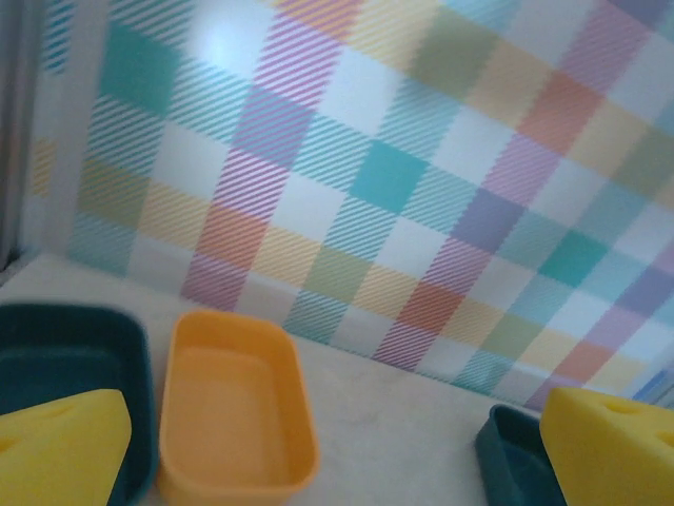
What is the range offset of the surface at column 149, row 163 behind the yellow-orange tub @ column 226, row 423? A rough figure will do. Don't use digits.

three inches

